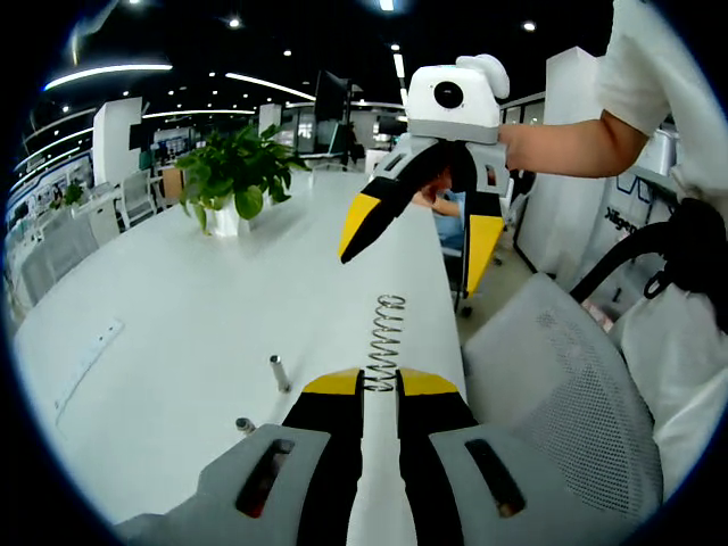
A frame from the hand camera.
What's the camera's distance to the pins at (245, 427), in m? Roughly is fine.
about 0.15 metres
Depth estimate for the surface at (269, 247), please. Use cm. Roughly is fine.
about 55 centimetres
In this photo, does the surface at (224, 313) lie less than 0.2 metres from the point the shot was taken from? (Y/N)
N
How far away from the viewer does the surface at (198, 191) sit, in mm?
about 484 millimetres
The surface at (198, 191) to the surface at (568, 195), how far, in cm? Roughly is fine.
about 276 centimetres
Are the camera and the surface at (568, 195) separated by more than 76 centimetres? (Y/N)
Y
